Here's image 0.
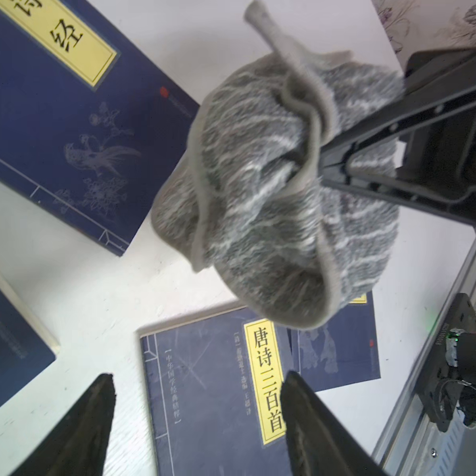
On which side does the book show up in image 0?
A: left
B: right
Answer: A
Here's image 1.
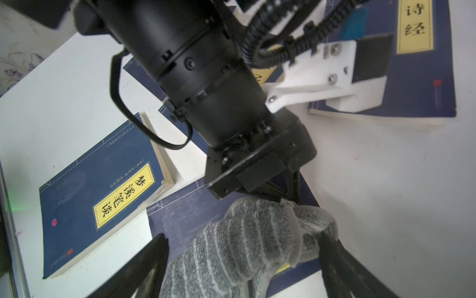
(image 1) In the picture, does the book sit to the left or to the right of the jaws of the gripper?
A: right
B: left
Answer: B
